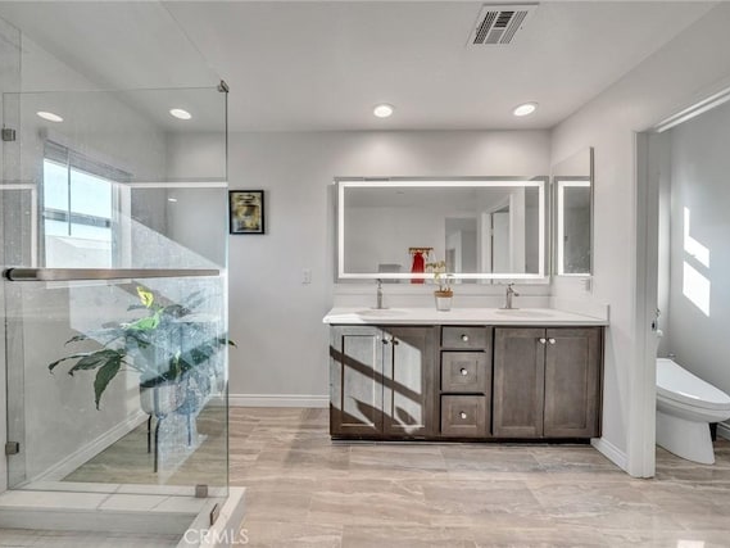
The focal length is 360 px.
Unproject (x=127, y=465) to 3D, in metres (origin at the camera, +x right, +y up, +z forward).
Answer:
(-1.02, -0.82, 1.56)

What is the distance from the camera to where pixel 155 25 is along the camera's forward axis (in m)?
1.69

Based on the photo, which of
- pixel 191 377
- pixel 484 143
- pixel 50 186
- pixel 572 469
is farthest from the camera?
pixel 484 143

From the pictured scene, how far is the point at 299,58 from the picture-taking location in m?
1.97

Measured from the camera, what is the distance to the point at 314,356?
3.06 meters

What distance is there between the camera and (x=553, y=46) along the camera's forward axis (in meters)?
1.88

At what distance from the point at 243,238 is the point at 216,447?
5.76ft

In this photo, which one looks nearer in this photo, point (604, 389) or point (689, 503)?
point (689, 503)

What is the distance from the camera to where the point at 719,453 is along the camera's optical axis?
7.68ft

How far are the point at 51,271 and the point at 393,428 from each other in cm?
201

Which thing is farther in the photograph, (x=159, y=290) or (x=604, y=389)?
(x=604, y=389)

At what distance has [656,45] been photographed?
6.12 ft

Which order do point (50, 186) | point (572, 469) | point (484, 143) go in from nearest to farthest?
1. point (50, 186)
2. point (572, 469)
3. point (484, 143)

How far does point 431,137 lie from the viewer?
3.00 m

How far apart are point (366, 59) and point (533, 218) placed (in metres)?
1.84

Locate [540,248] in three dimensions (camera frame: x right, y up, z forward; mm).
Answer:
(1436, 210, 2980)

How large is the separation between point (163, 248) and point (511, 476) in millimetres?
2207

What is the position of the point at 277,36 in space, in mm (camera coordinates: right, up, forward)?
(-429, 1168, 1789)

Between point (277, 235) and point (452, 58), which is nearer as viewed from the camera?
point (452, 58)

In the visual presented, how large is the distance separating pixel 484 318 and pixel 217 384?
1.69m

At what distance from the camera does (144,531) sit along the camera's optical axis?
4.76 feet

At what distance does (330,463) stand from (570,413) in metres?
1.59

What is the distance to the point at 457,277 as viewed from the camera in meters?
2.98
